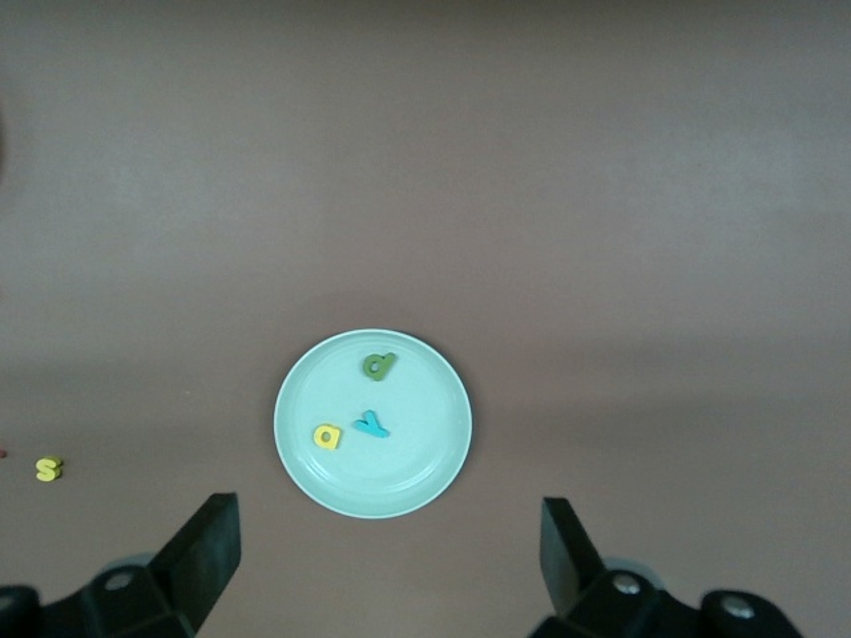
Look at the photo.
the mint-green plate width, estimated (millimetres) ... 198
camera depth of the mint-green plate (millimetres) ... 546
